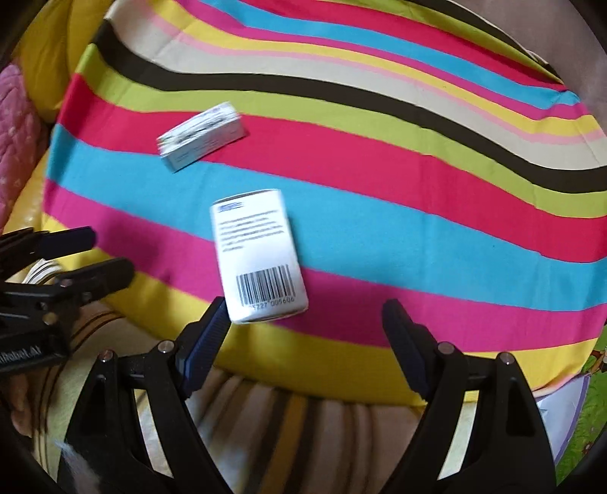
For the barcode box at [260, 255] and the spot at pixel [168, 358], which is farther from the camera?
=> barcode box at [260, 255]
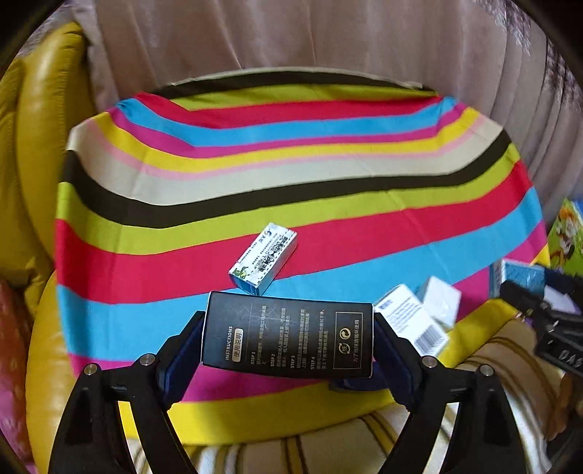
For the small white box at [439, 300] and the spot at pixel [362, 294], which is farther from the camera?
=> spot at pixel [362, 294]
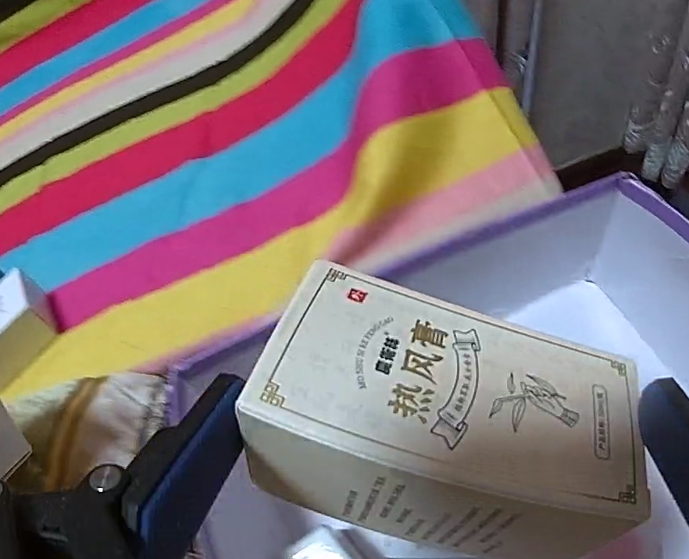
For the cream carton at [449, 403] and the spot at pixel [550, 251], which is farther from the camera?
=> spot at pixel [550, 251]
